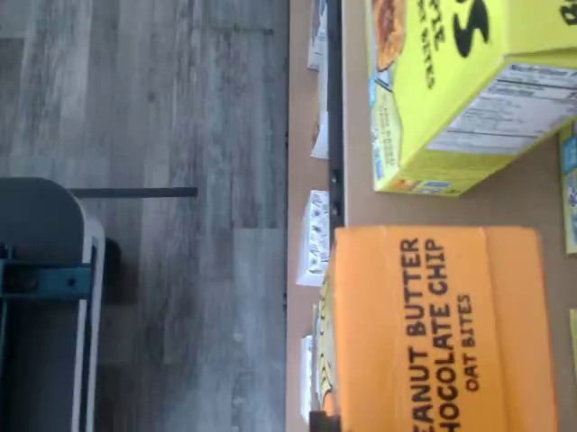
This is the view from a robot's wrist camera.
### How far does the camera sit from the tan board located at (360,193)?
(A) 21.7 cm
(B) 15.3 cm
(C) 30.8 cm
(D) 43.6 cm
(C) 30.8 cm

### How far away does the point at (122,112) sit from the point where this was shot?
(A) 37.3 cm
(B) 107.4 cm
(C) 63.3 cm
(B) 107.4 cm

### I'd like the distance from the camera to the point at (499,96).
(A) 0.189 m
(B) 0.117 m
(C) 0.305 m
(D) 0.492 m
(A) 0.189 m

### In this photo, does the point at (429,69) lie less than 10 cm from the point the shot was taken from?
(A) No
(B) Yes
(A) No

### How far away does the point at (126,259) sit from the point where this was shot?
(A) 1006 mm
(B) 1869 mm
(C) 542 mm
(A) 1006 mm

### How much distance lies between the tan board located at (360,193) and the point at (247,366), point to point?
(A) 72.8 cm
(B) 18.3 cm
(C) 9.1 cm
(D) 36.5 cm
(A) 72.8 cm

